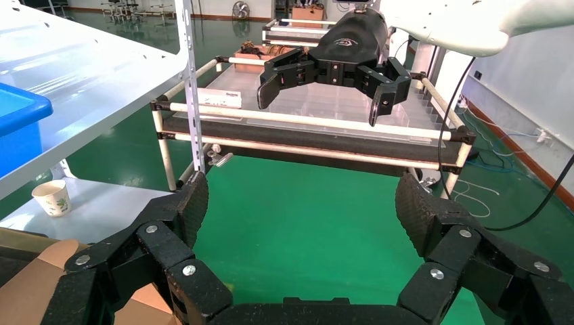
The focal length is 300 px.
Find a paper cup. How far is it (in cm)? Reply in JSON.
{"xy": [53, 198], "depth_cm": 77.1}
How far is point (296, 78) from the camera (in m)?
0.312
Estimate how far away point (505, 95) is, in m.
2.522
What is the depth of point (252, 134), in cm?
103.4
